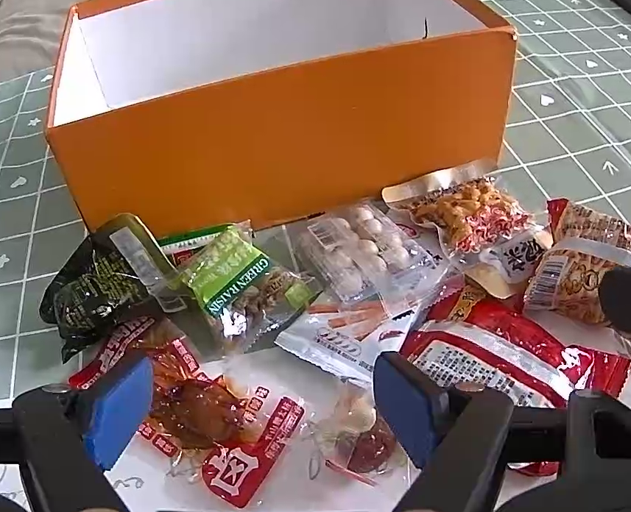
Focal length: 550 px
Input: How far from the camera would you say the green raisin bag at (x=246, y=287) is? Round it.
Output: about 30cm
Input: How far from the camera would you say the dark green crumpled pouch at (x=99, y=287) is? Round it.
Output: about 31cm
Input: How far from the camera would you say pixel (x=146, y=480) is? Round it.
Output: about 26cm
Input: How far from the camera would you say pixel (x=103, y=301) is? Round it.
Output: about 30cm
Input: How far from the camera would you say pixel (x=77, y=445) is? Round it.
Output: about 8cm
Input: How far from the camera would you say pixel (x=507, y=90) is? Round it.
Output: about 34cm
